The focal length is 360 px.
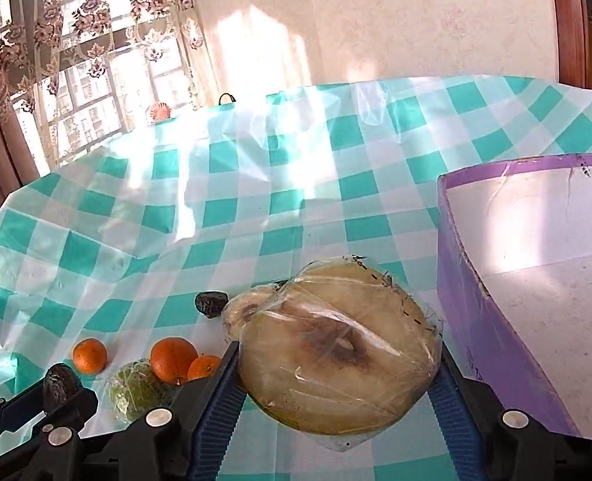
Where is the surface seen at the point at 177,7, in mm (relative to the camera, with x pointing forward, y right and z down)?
(1103, -475, -887)

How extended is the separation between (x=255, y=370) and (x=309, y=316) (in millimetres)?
24

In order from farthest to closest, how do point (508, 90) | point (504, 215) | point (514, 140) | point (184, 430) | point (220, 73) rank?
1. point (220, 73)
2. point (508, 90)
3. point (514, 140)
4. point (504, 215)
5. point (184, 430)

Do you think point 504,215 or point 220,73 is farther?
point 220,73

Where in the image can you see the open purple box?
(456, 299)

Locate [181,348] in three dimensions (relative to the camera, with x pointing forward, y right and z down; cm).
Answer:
(28.5, -10.0, 9.0)

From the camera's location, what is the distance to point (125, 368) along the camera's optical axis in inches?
10.94

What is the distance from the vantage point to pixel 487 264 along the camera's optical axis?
0.314m

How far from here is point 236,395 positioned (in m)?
0.102

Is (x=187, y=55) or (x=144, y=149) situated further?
(x=187, y=55)

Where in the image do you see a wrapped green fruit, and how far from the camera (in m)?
[135,389], 0.262 m

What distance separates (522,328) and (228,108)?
1.865ft

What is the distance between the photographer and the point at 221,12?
103.2 cm

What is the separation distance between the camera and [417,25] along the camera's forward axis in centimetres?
78.7

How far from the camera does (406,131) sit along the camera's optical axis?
0.561m

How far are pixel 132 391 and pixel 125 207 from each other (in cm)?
38.9

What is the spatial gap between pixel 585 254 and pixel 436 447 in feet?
0.898

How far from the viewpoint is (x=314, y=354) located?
4.09 inches

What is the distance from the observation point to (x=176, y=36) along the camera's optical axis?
118.5 centimetres
